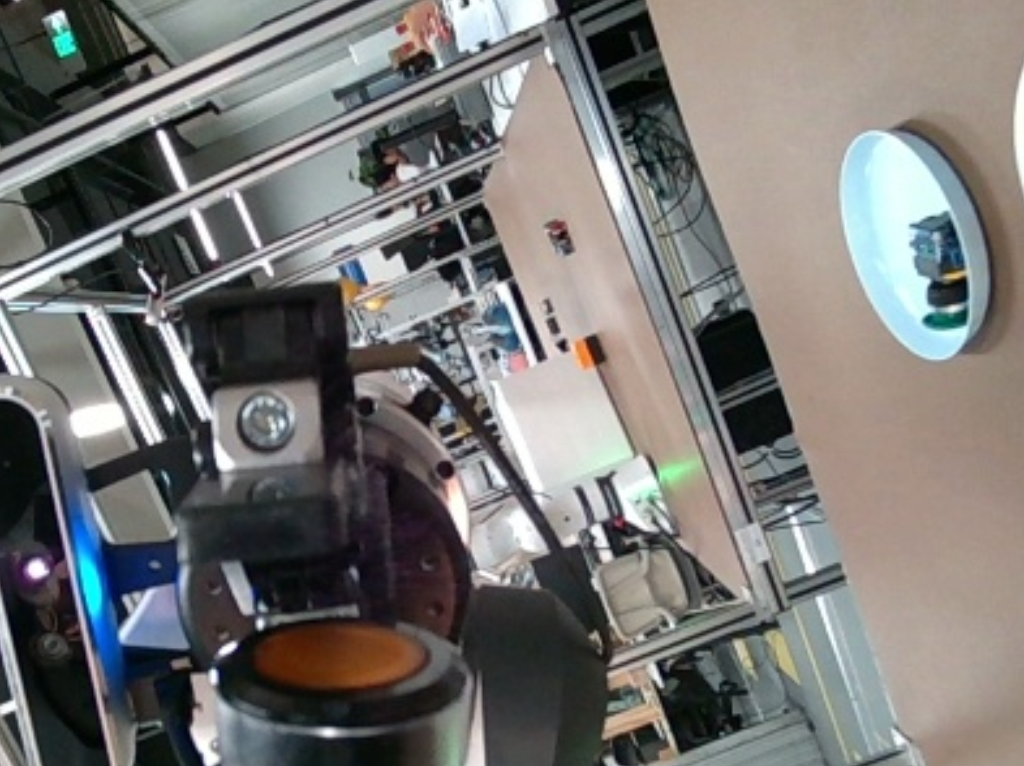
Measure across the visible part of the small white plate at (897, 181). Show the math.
Real size ≈ 17.4 cm
Opposite edges: (879, 131), (953, 354)
Size in pixels = √((953 - 879)² + (354 - 131)²) = 235 px
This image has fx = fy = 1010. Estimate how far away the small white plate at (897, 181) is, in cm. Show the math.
Distance from the camera = focal length × real size / size in pixels = 1010 × 17.4 / 235 = 74.8 cm
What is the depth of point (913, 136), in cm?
71.0
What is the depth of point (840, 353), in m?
1.043
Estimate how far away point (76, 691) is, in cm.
28.9
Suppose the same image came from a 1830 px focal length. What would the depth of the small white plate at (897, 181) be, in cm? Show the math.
Distance from the camera = focal length × real size / size in pixels = 1830 × 17.4 / 235 = 135.5 cm
